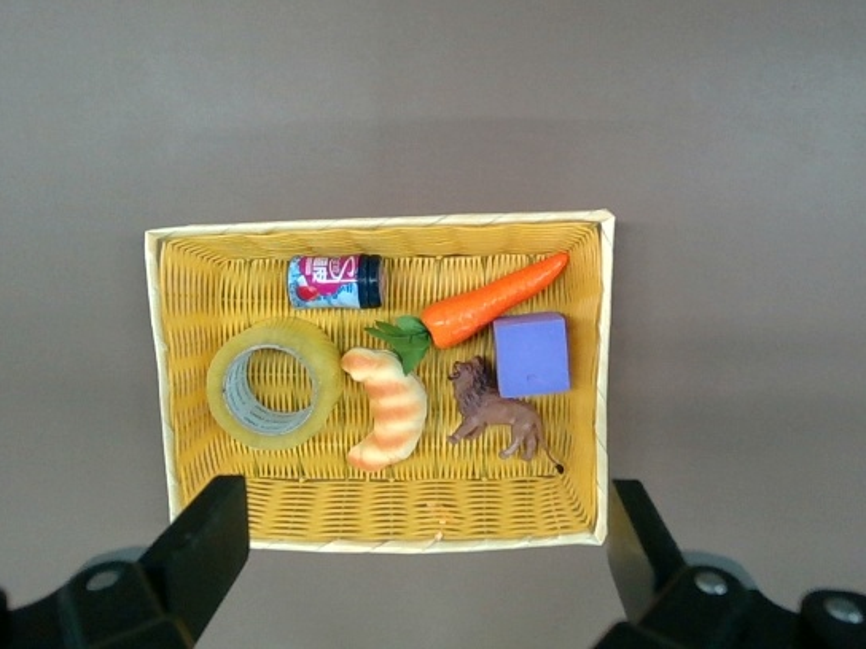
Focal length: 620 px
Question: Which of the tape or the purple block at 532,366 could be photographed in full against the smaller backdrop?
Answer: the purple block

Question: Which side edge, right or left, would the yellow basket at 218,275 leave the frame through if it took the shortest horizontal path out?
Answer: left

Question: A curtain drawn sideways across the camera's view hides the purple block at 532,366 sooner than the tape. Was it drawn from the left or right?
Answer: right

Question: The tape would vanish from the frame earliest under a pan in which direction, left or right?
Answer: right

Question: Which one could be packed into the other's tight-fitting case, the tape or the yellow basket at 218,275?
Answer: the tape

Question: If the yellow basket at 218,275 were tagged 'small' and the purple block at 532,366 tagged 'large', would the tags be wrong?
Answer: yes

